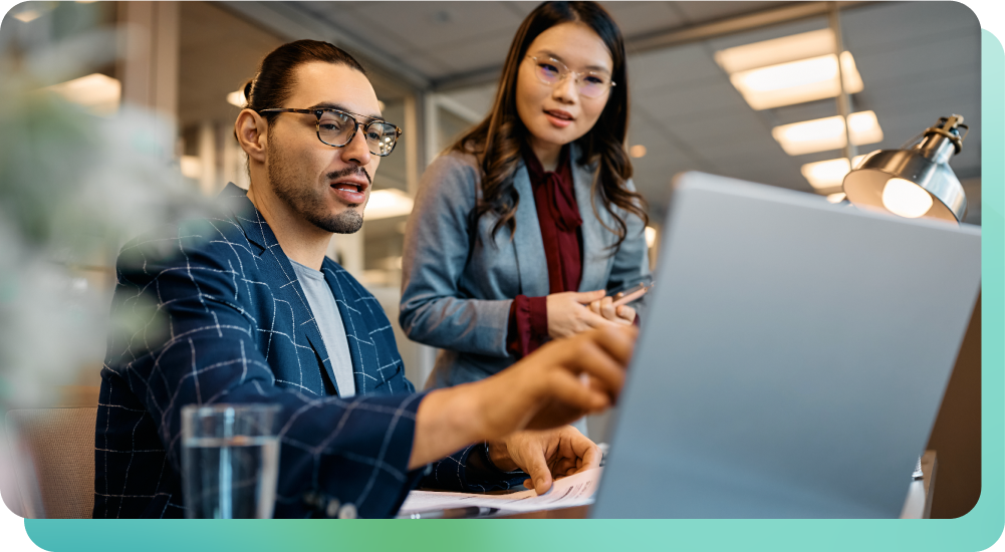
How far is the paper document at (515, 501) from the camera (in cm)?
77.8
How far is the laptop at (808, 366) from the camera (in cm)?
45.3
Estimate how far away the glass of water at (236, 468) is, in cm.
43.9
